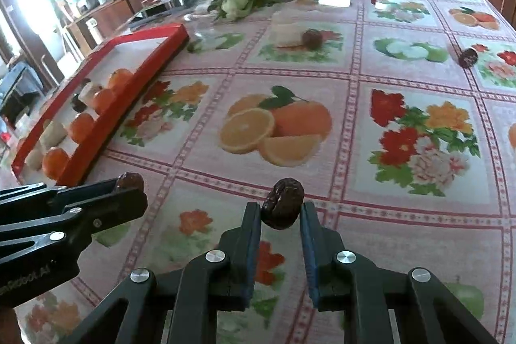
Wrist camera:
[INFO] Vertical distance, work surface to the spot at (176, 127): 0 centimeters
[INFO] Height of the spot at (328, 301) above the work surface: 6 centimeters
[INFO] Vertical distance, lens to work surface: 14 centimeters
